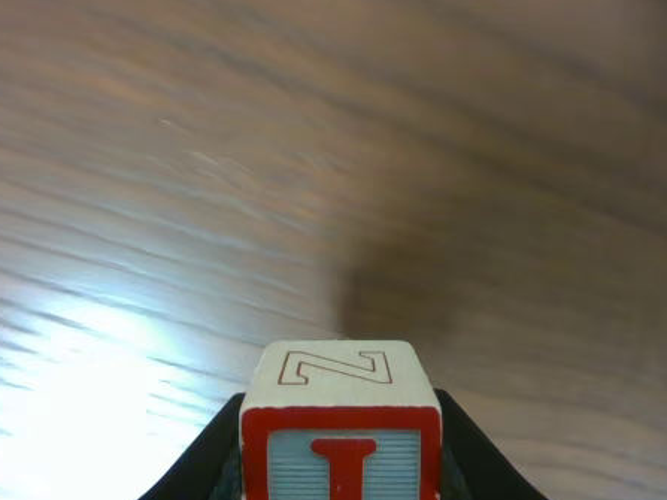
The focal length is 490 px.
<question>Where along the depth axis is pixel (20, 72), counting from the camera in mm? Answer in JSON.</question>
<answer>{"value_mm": 117}</answer>
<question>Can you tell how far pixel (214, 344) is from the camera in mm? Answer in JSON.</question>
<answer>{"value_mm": 127}</answer>
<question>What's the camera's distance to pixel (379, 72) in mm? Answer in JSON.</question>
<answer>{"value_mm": 116}</answer>
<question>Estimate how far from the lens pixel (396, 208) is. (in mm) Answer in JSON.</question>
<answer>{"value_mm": 121}</answer>
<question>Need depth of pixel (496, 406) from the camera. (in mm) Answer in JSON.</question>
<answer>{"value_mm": 127}</answer>
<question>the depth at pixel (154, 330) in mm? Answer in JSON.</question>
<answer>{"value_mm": 126}</answer>
